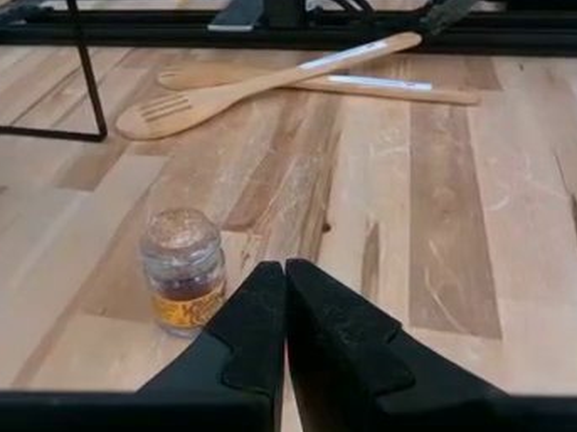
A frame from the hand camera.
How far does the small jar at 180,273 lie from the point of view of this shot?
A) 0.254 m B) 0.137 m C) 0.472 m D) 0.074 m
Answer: A
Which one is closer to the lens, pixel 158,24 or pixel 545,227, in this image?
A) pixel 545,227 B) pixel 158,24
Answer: A
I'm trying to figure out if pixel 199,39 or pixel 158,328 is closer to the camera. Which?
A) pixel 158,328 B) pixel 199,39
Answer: A
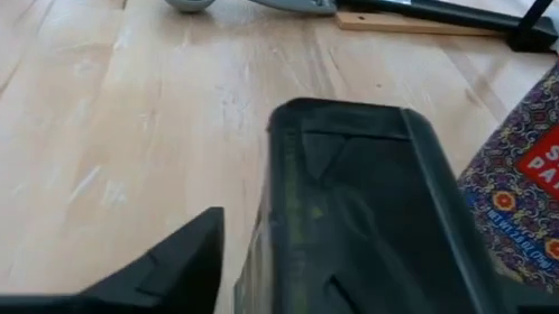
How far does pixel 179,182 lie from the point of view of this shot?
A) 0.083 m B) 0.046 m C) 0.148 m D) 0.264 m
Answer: C
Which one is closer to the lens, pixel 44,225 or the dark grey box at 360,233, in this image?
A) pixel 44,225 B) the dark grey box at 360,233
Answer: B
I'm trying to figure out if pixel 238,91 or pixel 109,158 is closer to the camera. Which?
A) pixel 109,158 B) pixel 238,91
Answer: A
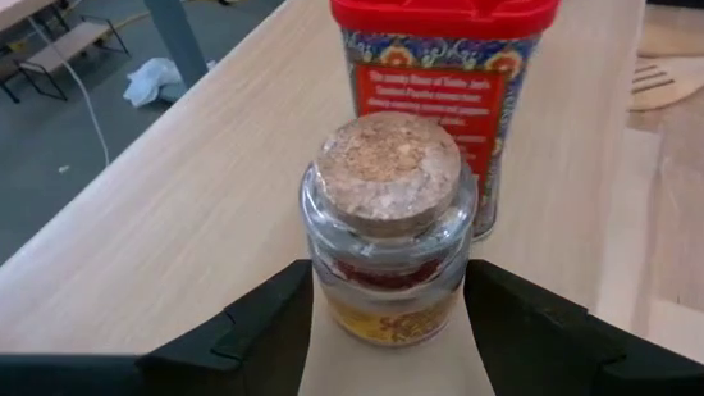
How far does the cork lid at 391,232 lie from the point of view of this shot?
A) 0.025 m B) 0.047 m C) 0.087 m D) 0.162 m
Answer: C
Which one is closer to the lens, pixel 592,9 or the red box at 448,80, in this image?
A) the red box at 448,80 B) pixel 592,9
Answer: A
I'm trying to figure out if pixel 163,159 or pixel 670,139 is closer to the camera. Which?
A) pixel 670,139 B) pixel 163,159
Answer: B
